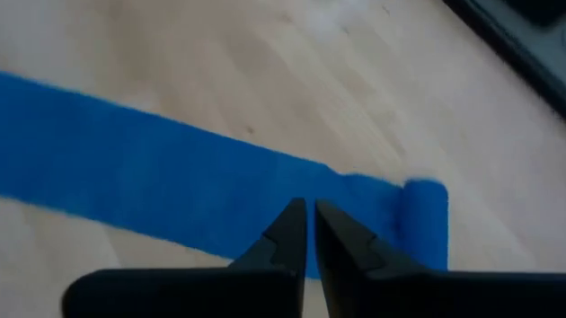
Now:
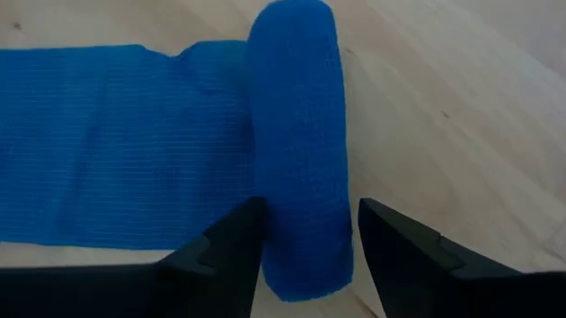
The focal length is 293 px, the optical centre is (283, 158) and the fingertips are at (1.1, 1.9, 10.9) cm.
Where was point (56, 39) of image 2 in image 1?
[273, 145]
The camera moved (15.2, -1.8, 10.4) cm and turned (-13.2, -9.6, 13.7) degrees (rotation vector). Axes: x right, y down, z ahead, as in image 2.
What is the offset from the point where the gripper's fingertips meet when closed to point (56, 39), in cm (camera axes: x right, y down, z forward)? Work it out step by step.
Match in image 1: (273, 145)
Lens distortion: small
With the camera's turn undone = (273, 145) rotated by (13.2, 9.6, -13.7) degrees = (311, 72)
Parallax in x = 311 - 56 = 255 px
Pixels from centre = 311 - 283 = 28 px
Depth = (focal length * move right - pixels from centre * move ahead) / parallax = (293 * 15.2 - 28 * 10.4) / 255 = (4453.6 - 291.2) / 255 = 4162.4 / 255 = 16.3 cm
Right of the camera: about -12.9 cm
Down from the camera: about -6.8 cm
Offset = (right, down, depth) - fingertips = (-12.9, -6.8, 16.3) - (1.1, 1.9, 10.9) = (-14.0, -8.7, 5.4) cm
Between the fingers? no
